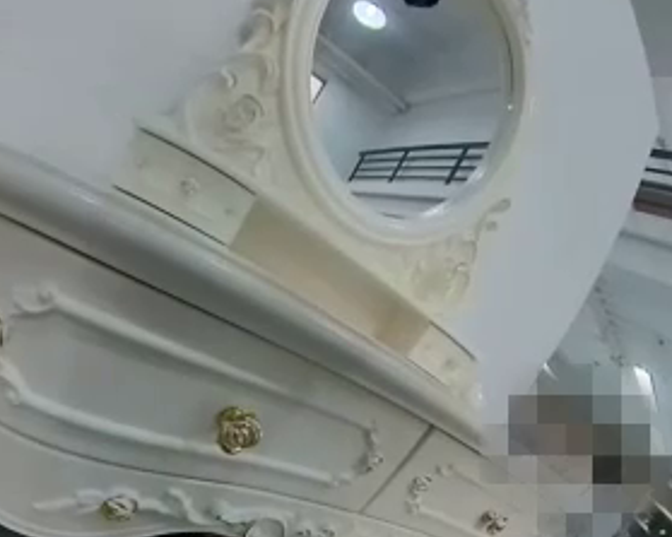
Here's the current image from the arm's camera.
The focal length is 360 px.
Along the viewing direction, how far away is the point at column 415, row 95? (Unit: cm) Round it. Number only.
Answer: 661
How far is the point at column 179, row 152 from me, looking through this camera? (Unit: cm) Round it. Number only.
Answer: 43
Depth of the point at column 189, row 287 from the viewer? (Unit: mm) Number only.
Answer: 178
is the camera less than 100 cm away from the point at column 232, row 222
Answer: yes
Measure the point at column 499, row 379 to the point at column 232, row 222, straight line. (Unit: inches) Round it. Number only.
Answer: 35
